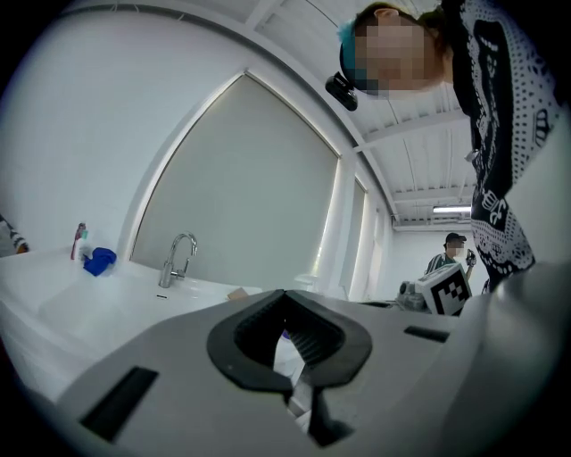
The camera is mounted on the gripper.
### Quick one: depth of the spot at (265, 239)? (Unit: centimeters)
Roughly 104.8cm.

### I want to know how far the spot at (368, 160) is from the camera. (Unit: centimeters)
Roughly 186.6cm.

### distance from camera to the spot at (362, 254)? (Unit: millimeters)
Roughly 2137mm.

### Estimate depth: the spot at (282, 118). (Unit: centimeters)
Roughly 115.2cm.

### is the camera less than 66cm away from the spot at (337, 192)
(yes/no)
No.

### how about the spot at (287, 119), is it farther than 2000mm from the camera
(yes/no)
No.

